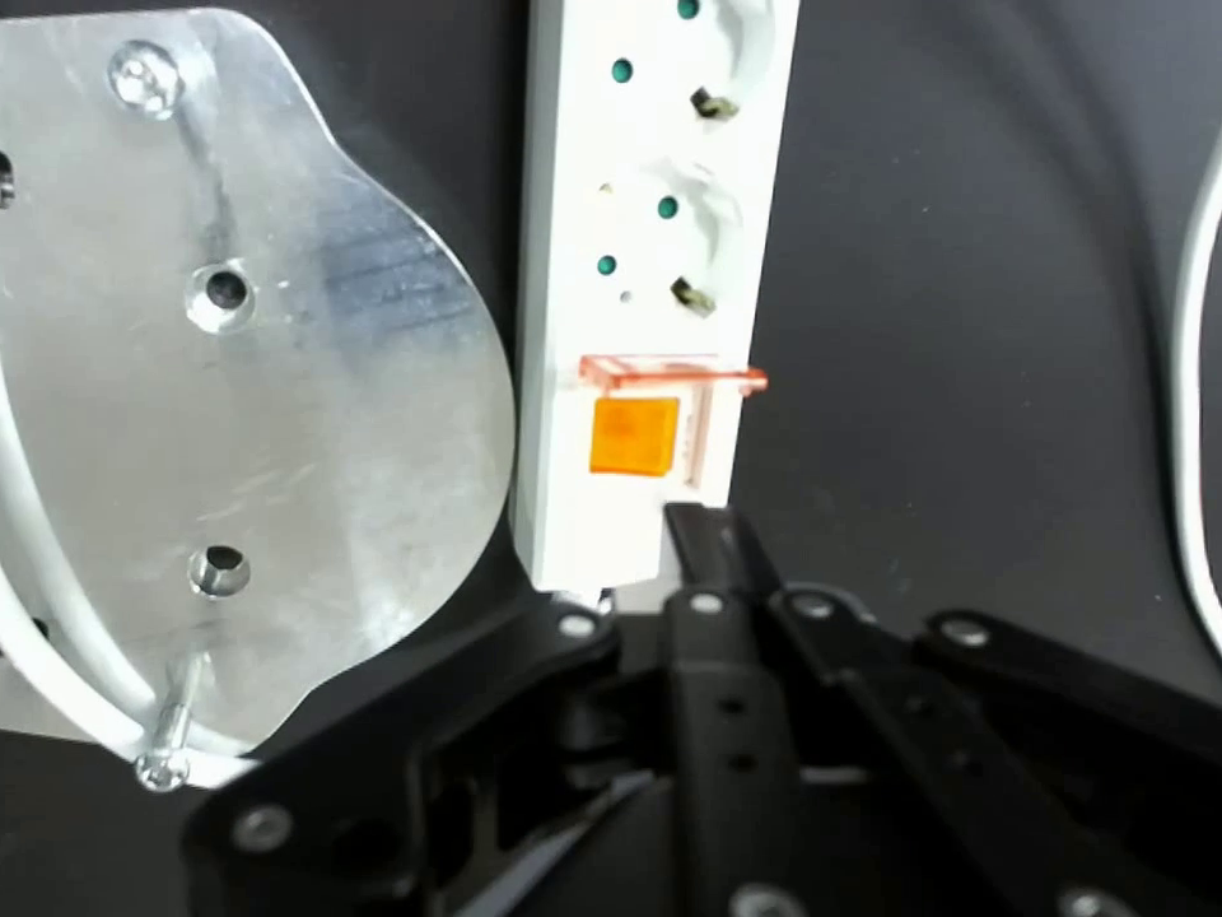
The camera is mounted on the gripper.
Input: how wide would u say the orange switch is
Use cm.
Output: 2.0 centimetres
